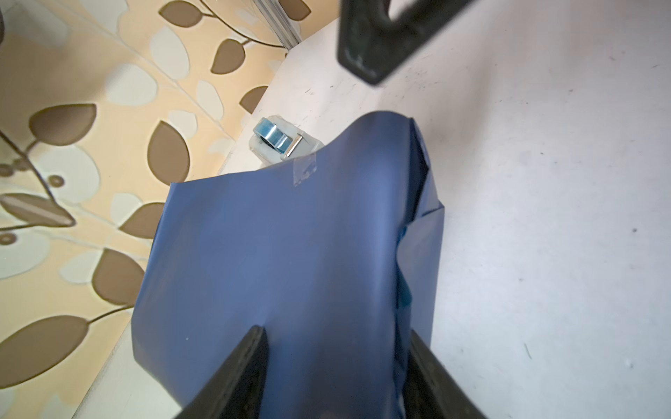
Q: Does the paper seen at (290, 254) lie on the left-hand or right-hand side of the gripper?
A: left
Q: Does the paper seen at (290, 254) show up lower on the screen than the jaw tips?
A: no
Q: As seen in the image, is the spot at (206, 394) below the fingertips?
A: yes
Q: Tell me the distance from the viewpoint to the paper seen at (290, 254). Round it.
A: 5 inches
